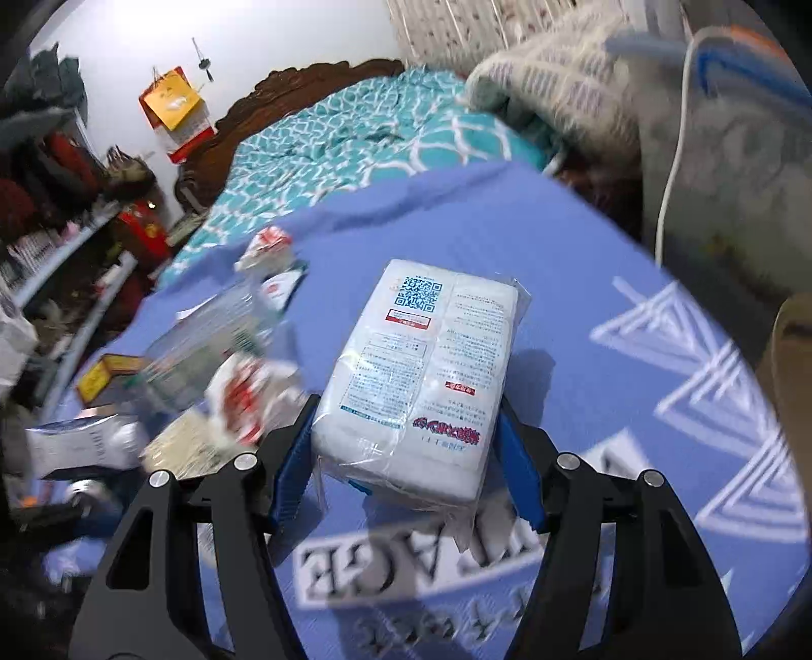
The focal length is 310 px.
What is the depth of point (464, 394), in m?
0.100
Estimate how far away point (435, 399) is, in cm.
10.0
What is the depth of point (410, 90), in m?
1.353
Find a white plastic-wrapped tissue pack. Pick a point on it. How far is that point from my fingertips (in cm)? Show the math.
Where the fingertips would meet: at (407, 411), depth ≈ 12.9 cm
White plastic-wrapped tissue pack: at (427, 376), depth ≈ 10.4 cm
Ahead = object depth - fingertip depth = 10.4 - 12.9 = -2.5 cm
Right of the fingertips ≈ 0.6 cm
Down from the fingertips ≈ -1.9 cm
Total distance = sqrt(ahead^2 + right^2 + down^2) = sqrt((-2.5)^2 + 0.6^2 + (-1.9)^2) = 3.2 cm
